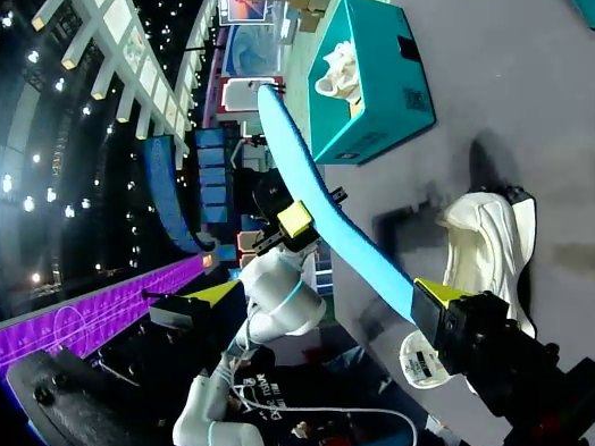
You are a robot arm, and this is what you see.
- depth from camera for the spot at (x=178, y=264)
Tell me briefly.
- Measured from the camera, the spot at (x=178, y=264) is 757 centimeters away.
- depth from camera for the spot at (x=419, y=25)
Tell me briefly.
- Measured from the camera, the spot at (x=419, y=25) is 30 centimeters away.
- depth from camera for the spot at (x=212, y=230)
Tell me briefly.
- Measured from the camera, the spot at (x=212, y=230) is 777 centimeters away.
